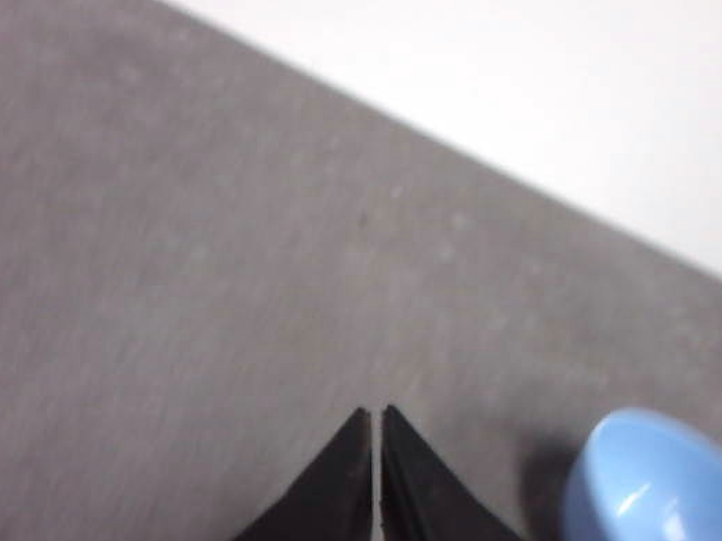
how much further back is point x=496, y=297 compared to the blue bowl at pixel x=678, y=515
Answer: approximately 0.149 m
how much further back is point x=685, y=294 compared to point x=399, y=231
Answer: approximately 0.198 m
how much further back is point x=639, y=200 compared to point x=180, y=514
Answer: approximately 0.516 m
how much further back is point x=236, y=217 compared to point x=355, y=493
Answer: approximately 0.317 m
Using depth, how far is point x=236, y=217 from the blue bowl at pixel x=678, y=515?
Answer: approximately 0.311 m
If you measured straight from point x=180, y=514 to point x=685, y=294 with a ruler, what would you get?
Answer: approximately 0.634 m
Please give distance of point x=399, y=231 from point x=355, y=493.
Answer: approximately 0.413 m
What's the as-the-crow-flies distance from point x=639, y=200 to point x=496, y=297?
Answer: approximately 0.368 m
